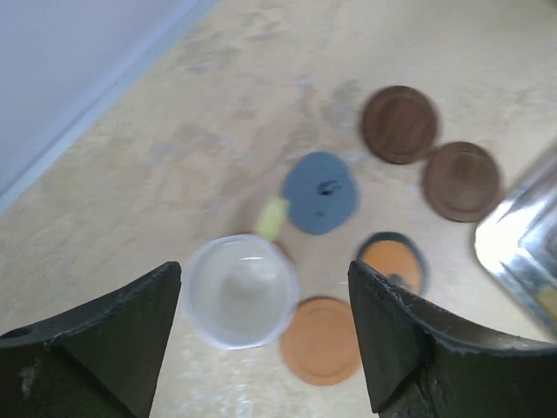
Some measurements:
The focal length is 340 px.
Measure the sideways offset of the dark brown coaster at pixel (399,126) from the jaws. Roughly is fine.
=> Right 0.14 m
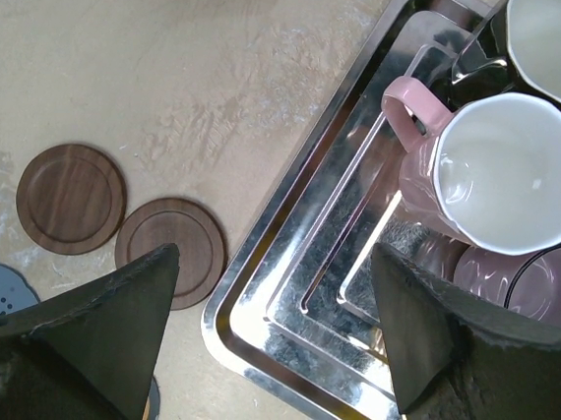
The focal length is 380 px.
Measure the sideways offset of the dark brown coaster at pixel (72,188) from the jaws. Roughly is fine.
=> Left 0.17 m
